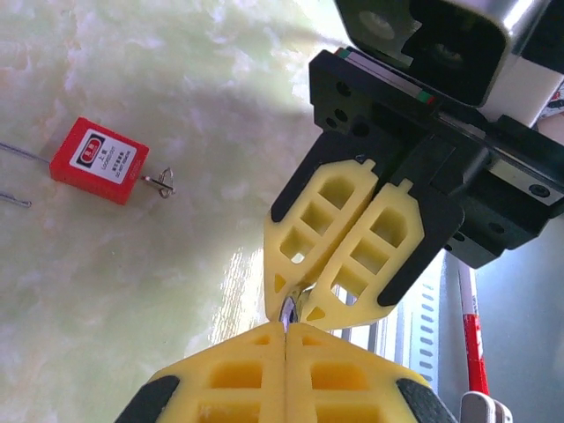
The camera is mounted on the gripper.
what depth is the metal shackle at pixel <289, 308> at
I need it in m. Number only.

0.117

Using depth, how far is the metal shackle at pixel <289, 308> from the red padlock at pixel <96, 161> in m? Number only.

0.160

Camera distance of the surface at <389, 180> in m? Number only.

0.123

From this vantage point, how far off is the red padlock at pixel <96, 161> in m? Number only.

0.209

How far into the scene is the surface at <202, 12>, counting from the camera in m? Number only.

0.311

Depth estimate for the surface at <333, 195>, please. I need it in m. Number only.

0.128

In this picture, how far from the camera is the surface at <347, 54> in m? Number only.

0.134

